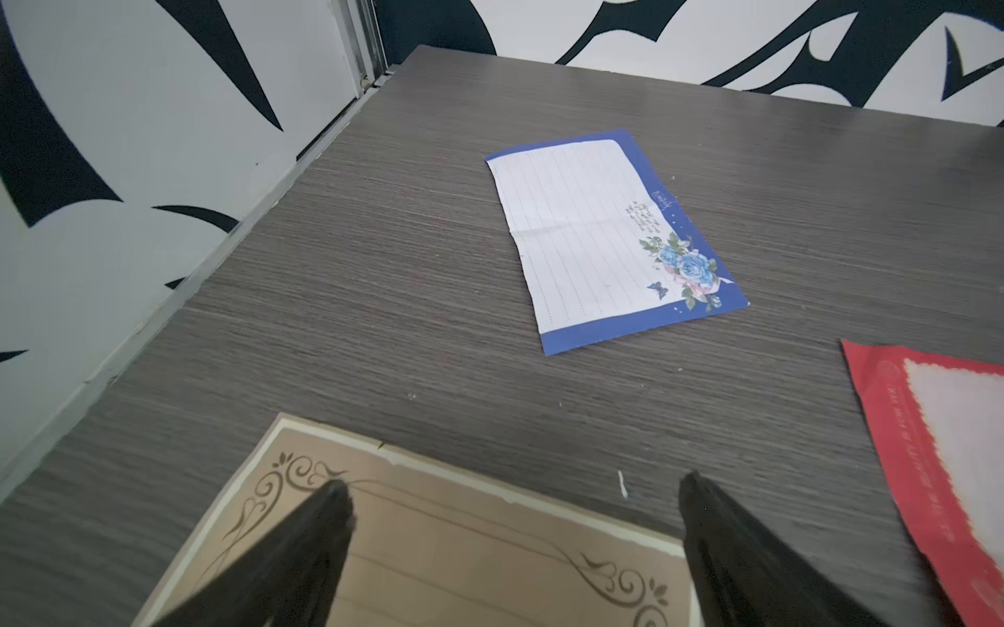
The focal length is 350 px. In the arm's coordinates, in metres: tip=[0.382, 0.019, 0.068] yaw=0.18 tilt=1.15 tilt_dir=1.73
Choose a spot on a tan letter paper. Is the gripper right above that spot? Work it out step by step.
Tan letter paper: at (461, 560)
Going straight down, the gripper lands at: (507, 526)
Offset right in the picture: about -0.016 m
Offset up in the picture: about -0.009 m
Picture right, in the arm's axes = (cos(yaw), sin(yaw)) = (cos(0.18), sin(0.18)) = (0.984, 0.179)
Picture up, in the arm's axes = (-sin(yaw), cos(yaw)) = (-0.179, 0.984)
Move = offset right * picture right + offset up * picture up = -0.016 * (0.984, 0.179) + (-0.009) * (-0.179, 0.984) = (-0.014, -0.012) m
Goal = tip + move = (0.382, 0.019) + (-0.014, -0.012) = (0.368, 0.007) m
Length of the move = sqrt((-0.014)^2 + (-0.012)^2) = 0.018 m
Lined up (within 0.02 m)? 0.018 < 0.02, so yes
